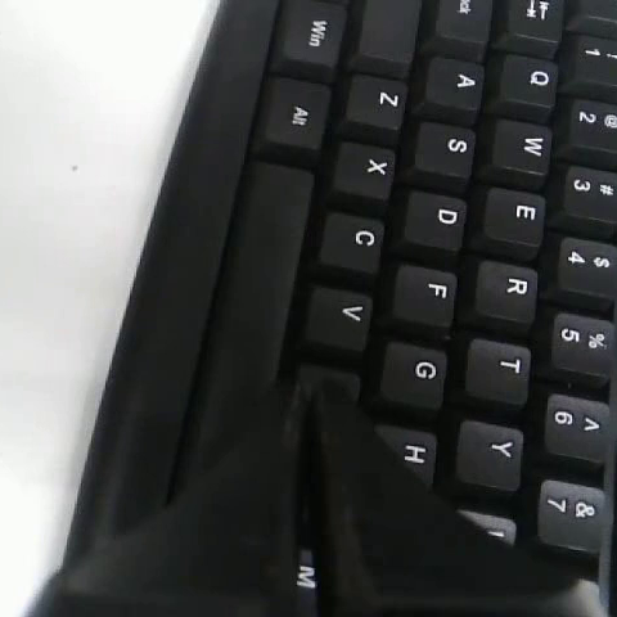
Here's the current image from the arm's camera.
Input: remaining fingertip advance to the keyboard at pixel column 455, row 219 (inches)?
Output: about 1.9 inches
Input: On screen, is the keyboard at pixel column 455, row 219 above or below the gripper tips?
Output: above
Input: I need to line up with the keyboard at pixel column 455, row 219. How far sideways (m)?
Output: right: 0.036 metres
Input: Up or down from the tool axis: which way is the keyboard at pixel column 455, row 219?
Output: up
